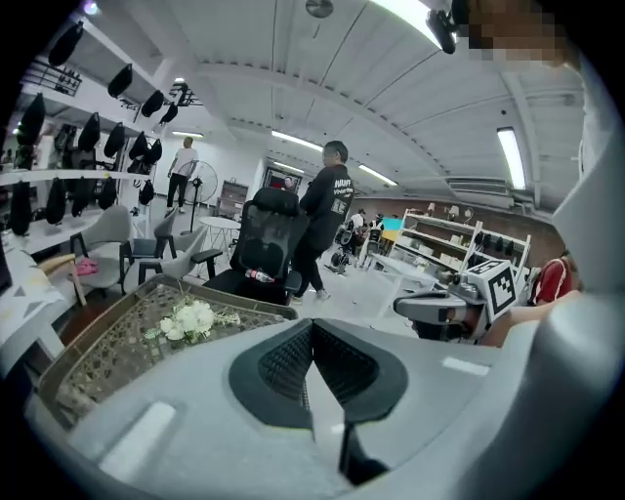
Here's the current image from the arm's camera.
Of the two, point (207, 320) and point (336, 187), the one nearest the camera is point (207, 320).
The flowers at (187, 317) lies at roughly 29 cm from the camera.
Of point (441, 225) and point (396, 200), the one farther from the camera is point (396, 200).
